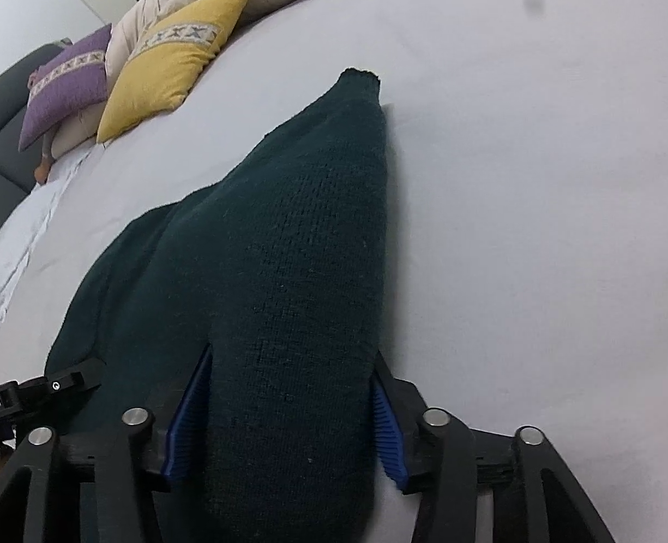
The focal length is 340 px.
Query: Tell me the distance from the viewpoint to point (380, 429). I need it in metres. Roughly is fine. Digits only.
Result: 0.09
Query: how far away is the yellow square cushion at (173, 63) from the purple cushion at (70, 79)
I need it in metres. Roughly is fine. Digits only.
Result: 0.60
Query: Determine whether the purple cushion at (70, 79) or the yellow square cushion at (173, 63) is closer to the camera.
Result: yellow square cushion
Query: Which of the two, point (242, 538) or point (273, 91), is further from the camera?
Result: point (273, 91)
